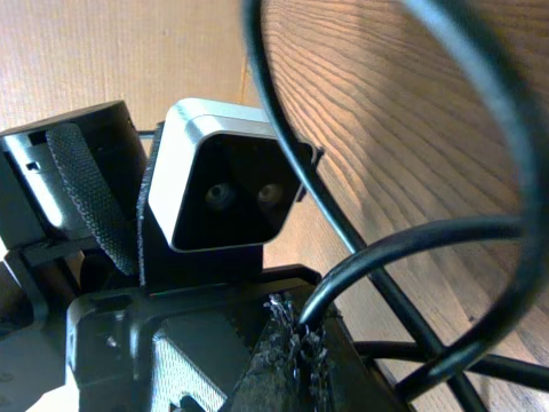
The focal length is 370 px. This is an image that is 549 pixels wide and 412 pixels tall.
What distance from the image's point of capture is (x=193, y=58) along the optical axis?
2.010ft

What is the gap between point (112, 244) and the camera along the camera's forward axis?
15.8 cm

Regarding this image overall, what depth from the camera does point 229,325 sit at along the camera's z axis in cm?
12.1

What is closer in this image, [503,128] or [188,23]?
[503,128]

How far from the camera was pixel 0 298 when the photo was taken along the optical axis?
0.18m

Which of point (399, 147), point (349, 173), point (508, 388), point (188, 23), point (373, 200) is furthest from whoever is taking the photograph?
point (188, 23)

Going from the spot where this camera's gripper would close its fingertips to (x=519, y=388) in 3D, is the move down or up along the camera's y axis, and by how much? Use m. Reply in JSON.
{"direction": "down", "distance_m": 0.037}

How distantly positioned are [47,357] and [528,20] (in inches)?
9.83

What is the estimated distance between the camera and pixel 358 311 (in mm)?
262

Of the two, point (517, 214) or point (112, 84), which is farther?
point (112, 84)

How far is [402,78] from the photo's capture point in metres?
0.21

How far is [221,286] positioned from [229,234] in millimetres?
30

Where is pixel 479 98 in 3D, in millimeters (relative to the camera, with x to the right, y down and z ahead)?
(91, -47, 158)

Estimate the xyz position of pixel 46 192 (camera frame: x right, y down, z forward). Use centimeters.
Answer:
(-10.0, -0.6, 16.7)

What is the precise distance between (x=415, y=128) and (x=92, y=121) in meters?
0.16

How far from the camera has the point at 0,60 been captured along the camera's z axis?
559 mm

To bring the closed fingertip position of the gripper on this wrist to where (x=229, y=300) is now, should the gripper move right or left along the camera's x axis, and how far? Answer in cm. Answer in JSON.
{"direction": "left", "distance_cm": 2.1}

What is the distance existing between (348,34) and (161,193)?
0.22m

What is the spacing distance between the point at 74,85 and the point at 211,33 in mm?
229

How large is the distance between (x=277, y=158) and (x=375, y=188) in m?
0.14

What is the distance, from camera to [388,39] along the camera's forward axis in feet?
0.74

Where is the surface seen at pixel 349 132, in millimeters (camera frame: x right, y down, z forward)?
(57, -55, 276)

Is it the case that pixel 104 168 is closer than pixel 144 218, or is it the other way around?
pixel 144 218

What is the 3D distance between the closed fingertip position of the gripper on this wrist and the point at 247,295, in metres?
0.05

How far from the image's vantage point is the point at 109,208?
0.16 m

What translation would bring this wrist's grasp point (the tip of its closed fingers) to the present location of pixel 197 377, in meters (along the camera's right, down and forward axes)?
(-0.025, 0.011, 0.005)

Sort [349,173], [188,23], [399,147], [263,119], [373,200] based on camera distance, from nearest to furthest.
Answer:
1. [263,119]
2. [399,147]
3. [373,200]
4. [349,173]
5. [188,23]
